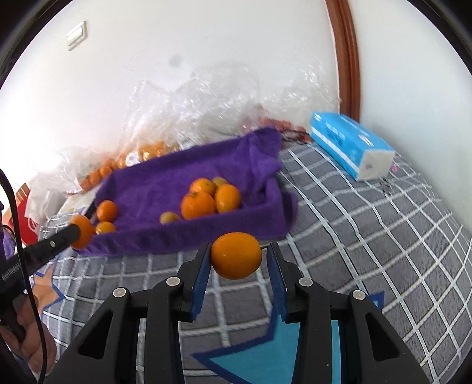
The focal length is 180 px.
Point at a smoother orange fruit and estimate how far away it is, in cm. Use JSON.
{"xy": [236, 255], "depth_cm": 10.3}
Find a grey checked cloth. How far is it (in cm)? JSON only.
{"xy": [387, 236], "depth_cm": 15.3}
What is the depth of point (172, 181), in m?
0.320
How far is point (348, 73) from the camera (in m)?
0.371
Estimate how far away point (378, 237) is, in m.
0.156
